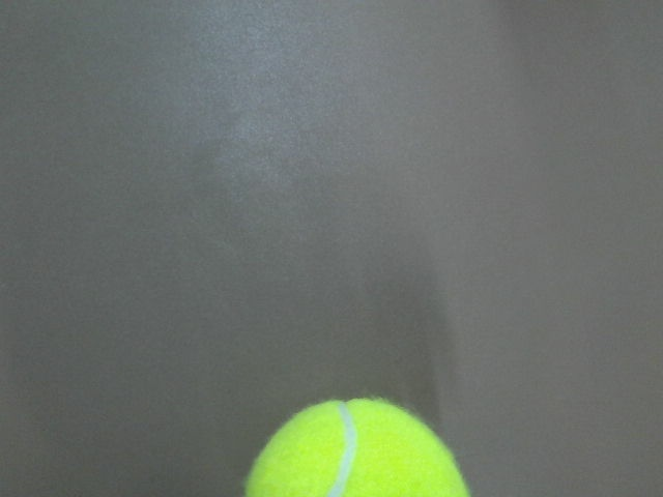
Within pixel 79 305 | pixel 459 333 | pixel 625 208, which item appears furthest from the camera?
pixel 625 208

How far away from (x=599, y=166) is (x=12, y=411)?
0.854 feet

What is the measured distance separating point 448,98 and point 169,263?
138 mm

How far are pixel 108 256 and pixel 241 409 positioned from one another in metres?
0.08

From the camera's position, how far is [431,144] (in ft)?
0.68

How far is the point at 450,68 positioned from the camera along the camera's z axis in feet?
0.71

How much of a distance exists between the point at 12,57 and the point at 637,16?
284mm

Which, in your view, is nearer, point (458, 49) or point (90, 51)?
point (90, 51)

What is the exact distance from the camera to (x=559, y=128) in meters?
0.22

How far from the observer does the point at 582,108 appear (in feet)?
0.73

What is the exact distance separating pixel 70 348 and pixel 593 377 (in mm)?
211

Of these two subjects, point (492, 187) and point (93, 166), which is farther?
point (492, 187)

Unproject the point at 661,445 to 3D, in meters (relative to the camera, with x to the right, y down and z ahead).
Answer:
(0.142, 0.086, 0.205)

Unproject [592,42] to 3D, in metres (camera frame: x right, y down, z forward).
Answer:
(0.125, -0.098, 0.229)

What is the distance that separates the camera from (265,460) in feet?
0.48

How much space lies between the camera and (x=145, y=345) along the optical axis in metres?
0.18

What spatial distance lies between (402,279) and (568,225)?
0.266ft

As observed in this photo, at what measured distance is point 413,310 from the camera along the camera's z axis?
0.20 m

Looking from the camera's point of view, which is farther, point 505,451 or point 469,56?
point 469,56

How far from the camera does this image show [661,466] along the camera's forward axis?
20.4 cm

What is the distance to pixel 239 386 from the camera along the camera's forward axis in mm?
182

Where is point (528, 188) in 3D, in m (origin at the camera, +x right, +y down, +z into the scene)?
(0.088, -0.026, 0.213)

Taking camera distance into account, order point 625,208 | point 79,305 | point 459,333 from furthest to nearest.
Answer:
point 625,208, point 459,333, point 79,305
